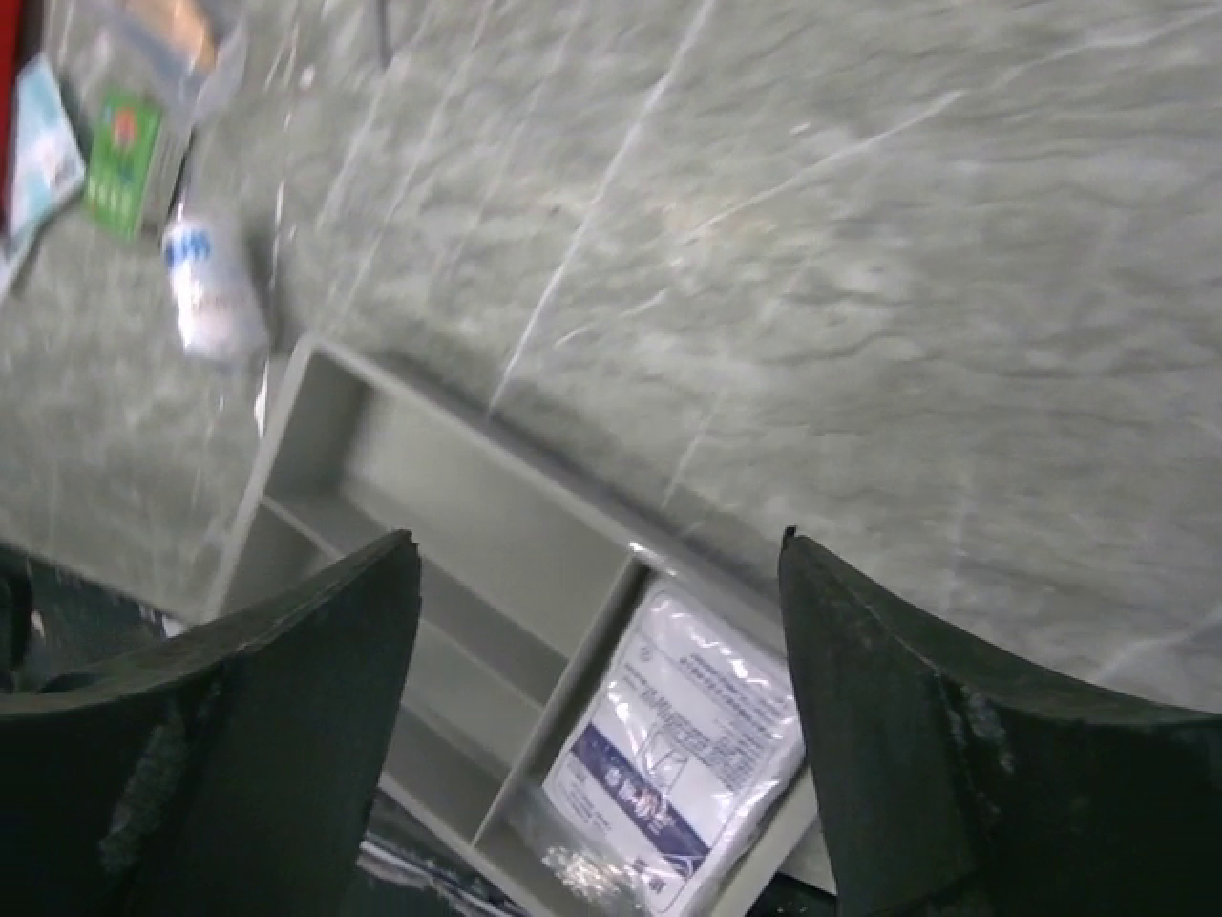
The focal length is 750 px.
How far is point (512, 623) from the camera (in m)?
0.29
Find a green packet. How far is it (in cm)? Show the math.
Pixel: (138, 153)
Edges: (114, 233), (152, 101)
Apparent size = sqrt((152 - 114)**2 + (233 - 101)**2) = 137 px
Physical size ~ 6.0 cm
Distance = focal length * physical size / apparent size = 750 * 6.0 / 137 = 32.8 cm
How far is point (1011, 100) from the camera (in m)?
0.21
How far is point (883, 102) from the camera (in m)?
0.23
